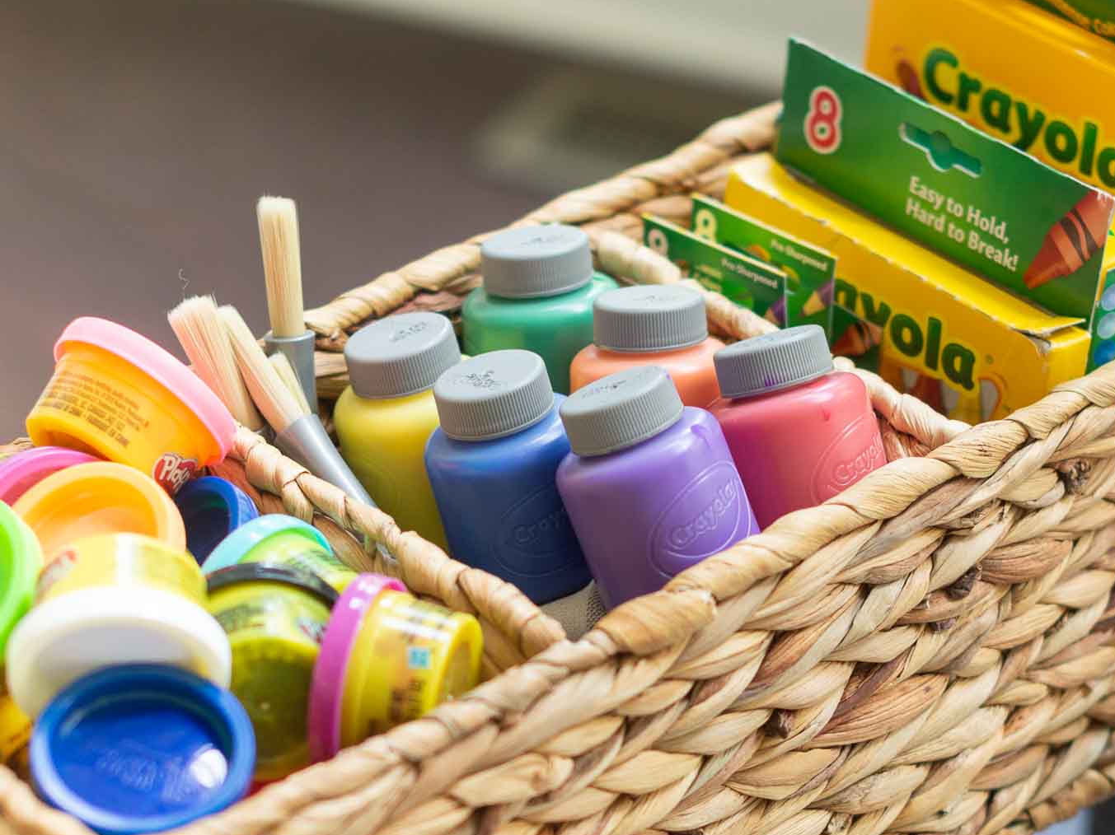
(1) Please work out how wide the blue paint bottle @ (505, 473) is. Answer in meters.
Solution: I'd estimate 0.038 m.
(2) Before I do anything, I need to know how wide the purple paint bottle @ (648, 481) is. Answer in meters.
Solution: Best guess: 0.047 m.
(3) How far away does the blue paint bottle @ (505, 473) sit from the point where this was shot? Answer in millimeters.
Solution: About 910 mm from the camera.
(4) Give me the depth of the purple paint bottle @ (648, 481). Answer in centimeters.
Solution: Depth: 88.7 cm.
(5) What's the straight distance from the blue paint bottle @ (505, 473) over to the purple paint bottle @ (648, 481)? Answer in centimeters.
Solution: That's roughly 4.6 cm.
